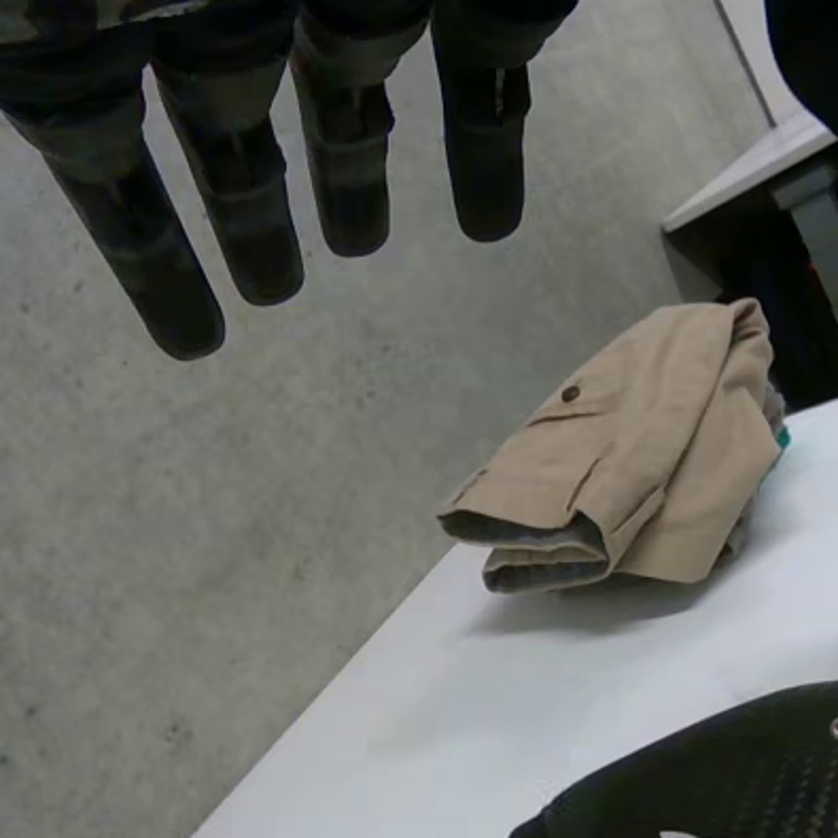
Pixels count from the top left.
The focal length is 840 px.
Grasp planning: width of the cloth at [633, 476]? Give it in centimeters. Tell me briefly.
Width-wise, the cloth at [633, 476] comes in at 26.1 cm.
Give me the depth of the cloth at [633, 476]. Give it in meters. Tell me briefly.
The distance from the camera to the cloth at [633, 476] is 0.542 m.
